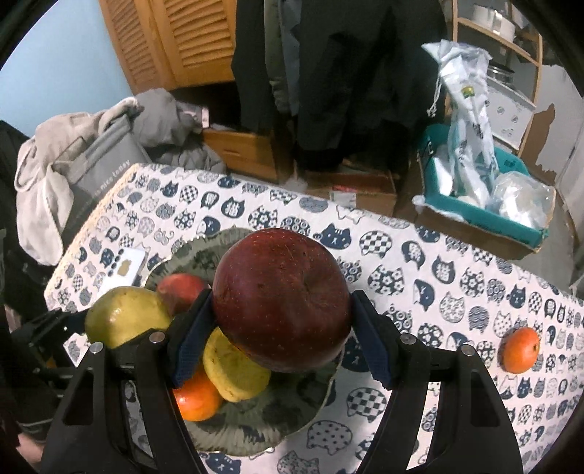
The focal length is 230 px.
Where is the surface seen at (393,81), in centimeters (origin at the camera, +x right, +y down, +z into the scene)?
(23.6, -32.8, 35.2)

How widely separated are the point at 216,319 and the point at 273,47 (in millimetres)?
499

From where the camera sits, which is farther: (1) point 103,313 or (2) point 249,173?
(2) point 249,173

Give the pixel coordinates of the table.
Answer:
(438,262)

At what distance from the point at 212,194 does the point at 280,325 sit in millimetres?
302

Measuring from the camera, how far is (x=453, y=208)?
0.319 metres

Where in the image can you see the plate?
(256,438)

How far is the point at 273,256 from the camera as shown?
0.322 ft

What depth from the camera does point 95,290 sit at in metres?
0.287

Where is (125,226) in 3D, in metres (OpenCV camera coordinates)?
(-0.303, -0.018, 0.357)

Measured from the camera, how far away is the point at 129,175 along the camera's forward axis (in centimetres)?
42.4

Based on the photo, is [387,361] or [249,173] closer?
[387,361]

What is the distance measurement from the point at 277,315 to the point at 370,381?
0.515 ft

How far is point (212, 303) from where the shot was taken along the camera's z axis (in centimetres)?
10.4

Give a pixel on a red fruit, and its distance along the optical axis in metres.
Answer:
(178,287), 0.213 metres

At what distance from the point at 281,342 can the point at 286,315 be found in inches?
0.49

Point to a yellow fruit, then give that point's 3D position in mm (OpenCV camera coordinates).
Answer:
(233, 368), at (-40, 109, 159)

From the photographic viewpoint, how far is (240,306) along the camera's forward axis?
0.298 feet

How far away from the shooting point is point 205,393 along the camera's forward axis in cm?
15.8

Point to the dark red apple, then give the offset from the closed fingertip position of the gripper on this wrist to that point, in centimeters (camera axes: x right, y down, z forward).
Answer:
[280,298], offset (-0.2, -1.1, -4.0)

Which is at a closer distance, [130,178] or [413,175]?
[130,178]

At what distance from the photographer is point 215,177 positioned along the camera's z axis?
36.6 cm
